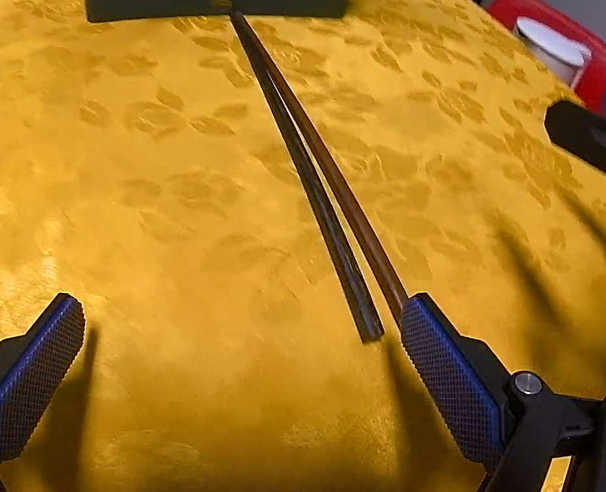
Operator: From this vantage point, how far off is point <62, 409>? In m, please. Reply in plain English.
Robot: The z-distance from the camera to point <62, 409> is 0.104 meters.
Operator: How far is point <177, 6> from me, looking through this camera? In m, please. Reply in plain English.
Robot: The z-distance from the camera to point <177, 6> is 0.246 meters.
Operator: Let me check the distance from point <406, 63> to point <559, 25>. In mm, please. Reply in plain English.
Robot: Measured point to point, point <406, 63> and point <559, 25> are 616 millimeters apart.
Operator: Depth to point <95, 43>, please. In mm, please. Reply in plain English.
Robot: The camera sees point <95, 43> at a depth of 218 millimeters.
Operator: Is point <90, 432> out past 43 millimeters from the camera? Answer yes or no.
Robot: Yes.
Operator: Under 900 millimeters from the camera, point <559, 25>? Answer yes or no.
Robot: Yes.
